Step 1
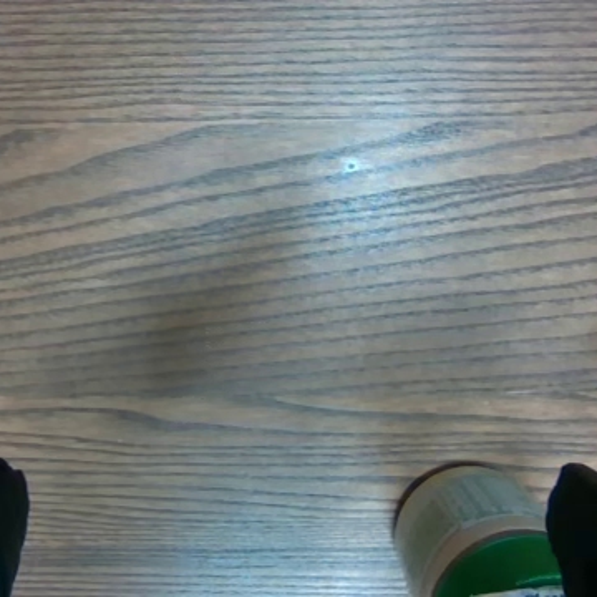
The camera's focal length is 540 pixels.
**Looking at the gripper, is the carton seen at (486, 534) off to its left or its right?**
right

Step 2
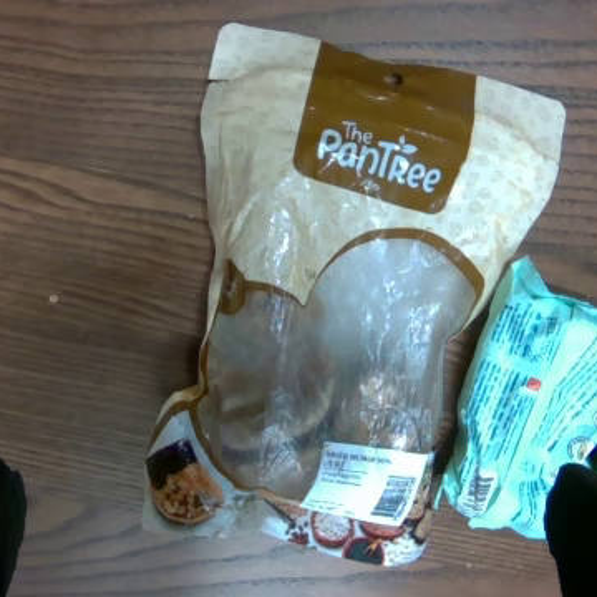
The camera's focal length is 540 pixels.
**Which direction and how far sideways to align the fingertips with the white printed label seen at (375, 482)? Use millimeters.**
right 43

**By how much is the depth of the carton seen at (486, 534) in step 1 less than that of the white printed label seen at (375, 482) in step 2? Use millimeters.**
39

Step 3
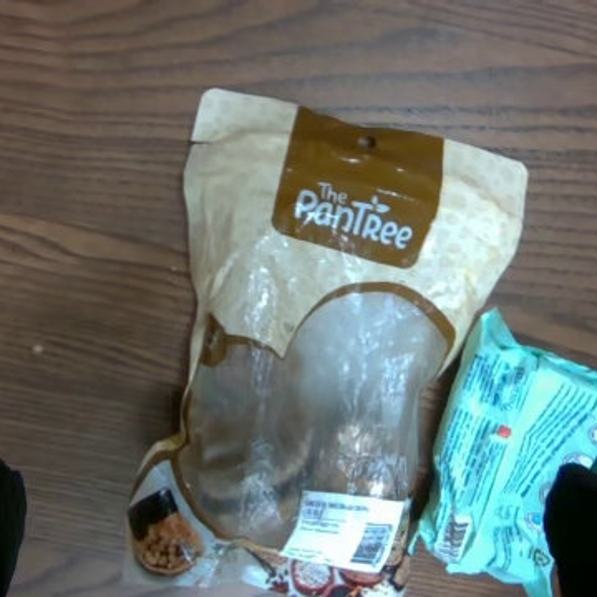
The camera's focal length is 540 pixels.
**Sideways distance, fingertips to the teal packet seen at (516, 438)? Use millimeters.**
right 107

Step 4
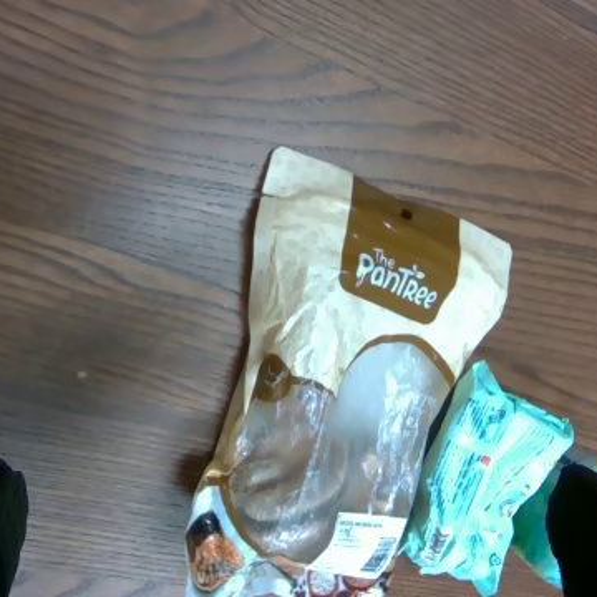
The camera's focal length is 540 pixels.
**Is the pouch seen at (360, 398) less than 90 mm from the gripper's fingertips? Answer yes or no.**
No.

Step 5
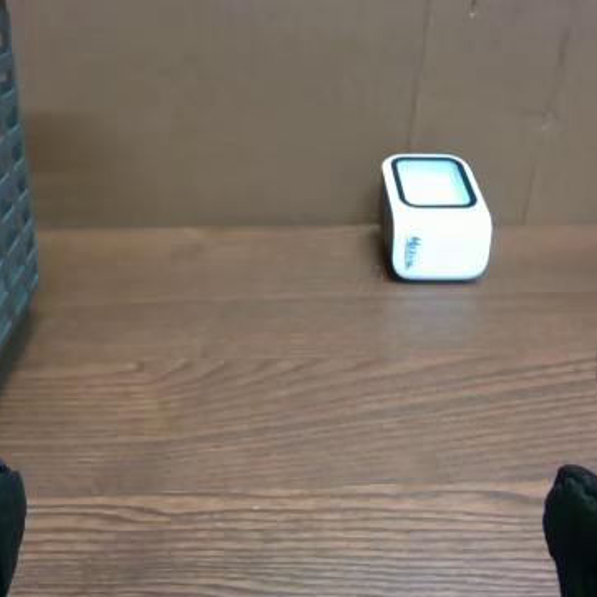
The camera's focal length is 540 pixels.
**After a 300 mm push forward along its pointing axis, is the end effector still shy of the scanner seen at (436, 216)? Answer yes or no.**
Yes.

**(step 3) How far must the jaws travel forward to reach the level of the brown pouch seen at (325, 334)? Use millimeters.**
133

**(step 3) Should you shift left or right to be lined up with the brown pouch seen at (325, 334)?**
right

